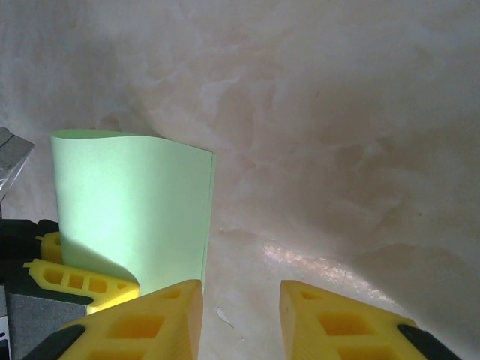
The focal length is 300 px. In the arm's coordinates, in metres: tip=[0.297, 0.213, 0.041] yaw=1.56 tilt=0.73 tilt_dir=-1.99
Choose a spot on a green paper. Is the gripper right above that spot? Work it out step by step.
Green paper: at (133, 193)
Going straight down, the gripper lands at: (291, 261)
Error right in the picture: about -0.079 m
Error up in the picture: about 0.020 m
Picture right, in the arm's axes = (cos(yaw), sin(yaw)) = (cos(1.56), sin(1.56)) = (0.011, 1.000)
Picture up, in the arm's axes = (-sin(yaw), cos(yaw)) = (-1.000, 0.011)
Move = error right * picture right + error up * picture up = -0.079 * (0.011, 1.000) + 0.020 * (-1.000, 0.011) = (-0.021, -0.079) m
Goal = tip + move = (0.297, 0.213) + (-0.021, -0.079) = (0.276, 0.134) m
Length of the move = sqrt((-0.021)^2 + (-0.079)^2) = 0.082 m
Lined up (within 0.02 m)? 0.082 >= 0.02, so no
